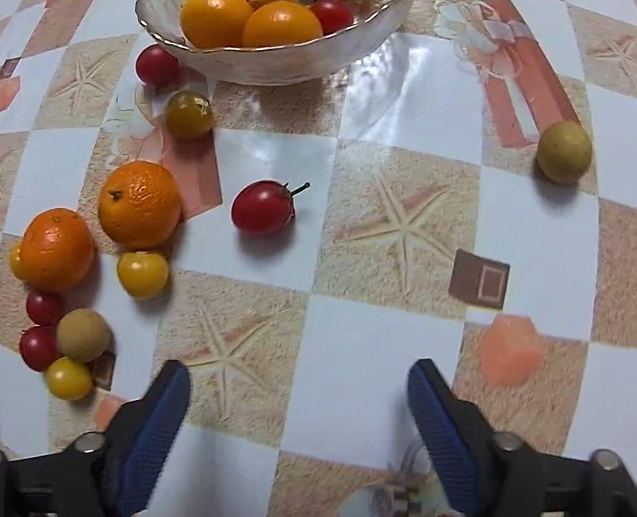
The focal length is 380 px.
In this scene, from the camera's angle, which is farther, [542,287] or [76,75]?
[76,75]

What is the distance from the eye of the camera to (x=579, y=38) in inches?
5.90

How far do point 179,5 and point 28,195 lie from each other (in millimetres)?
135

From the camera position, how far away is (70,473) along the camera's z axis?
5.6 cm

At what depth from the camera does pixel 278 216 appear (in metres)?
0.14

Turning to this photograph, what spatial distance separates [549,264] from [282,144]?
4.94 inches

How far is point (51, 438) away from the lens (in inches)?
5.85

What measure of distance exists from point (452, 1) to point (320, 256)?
6.19 inches

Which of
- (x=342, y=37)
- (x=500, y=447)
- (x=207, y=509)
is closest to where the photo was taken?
(x=500, y=447)

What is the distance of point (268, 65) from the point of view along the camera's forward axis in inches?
4.82

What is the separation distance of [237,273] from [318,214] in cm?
4.1

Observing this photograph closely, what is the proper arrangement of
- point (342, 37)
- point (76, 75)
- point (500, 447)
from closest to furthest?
point (500, 447), point (342, 37), point (76, 75)

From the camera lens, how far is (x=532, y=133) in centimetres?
14.7

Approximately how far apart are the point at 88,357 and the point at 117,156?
99mm

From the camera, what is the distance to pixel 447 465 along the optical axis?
8.0 centimetres

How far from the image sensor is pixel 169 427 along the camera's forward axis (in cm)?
9.1

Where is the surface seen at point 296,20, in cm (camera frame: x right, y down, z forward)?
(-0.7, -9.4, 12.8)

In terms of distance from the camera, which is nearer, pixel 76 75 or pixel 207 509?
pixel 207 509

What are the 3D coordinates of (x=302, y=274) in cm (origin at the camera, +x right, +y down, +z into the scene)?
(-0.6, 0.6, 14.8)

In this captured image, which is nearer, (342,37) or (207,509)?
(342,37)

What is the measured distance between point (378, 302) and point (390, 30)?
0.11m

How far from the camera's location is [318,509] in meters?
0.13

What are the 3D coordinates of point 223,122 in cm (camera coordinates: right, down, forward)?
(-4.3, -6.3, 16.1)
